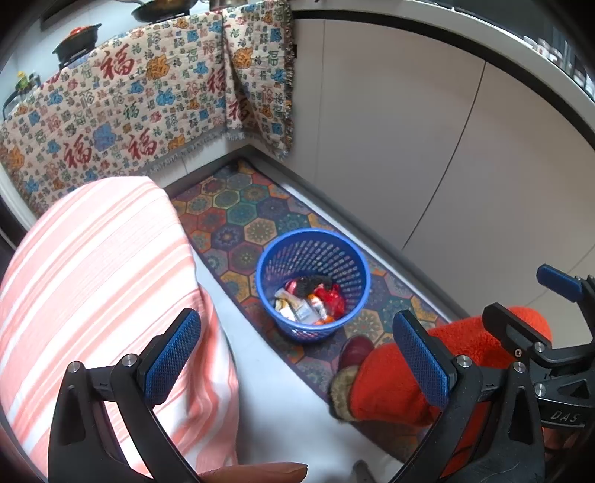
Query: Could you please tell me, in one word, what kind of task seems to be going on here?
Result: Cleaning
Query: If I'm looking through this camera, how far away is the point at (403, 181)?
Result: 563 millimetres
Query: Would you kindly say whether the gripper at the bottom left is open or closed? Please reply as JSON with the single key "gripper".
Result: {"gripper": "open"}
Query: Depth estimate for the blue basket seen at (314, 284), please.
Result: 684 millimetres
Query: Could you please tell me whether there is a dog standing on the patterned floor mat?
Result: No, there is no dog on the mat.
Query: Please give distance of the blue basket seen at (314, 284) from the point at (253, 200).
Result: 499 millimetres
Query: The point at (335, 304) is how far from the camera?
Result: 631 millimetres
